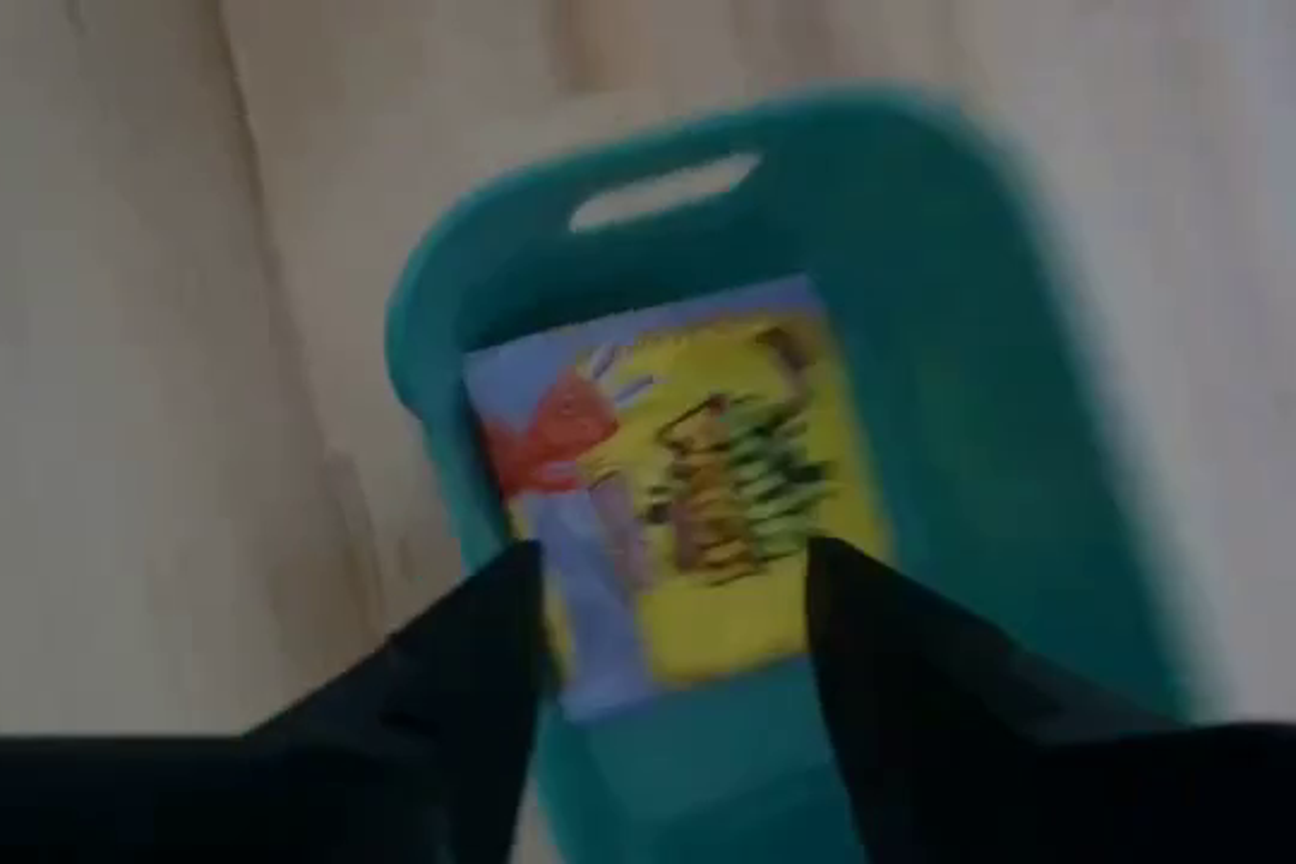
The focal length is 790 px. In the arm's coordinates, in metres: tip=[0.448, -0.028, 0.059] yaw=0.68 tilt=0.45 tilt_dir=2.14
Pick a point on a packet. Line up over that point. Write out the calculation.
Packet: pixel (685, 490)
Going straight down, the gripper lands at: (627, 552)
Gap right in the image ≈ 0.011 m
Gap up in the image ≈ 0.012 m
Image right, in the arm's axes = (cos(yaw), sin(yaw)) = (cos(0.68), sin(0.68)) = (0.778, 0.629)
Image up, in the arm's axes = (-sin(yaw), cos(yaw)) = (-0.629, 0.778)
Move = gap right * image right + gap up * image up = 0.011 * (0.778, 0.629) + 0.012 * (-0.629, 0.778) = (0.001, 0.016) m
Goal = tip + move = (0.448, -0.028) + (0.001, 0.016) = (0.449, -0.012) m
Distance to move = sqrt(0.001^2 + 0.016^2) = 0.016 m
Lined up to begin with (within 0.02 m)? 0.016 < 0.02, so yes
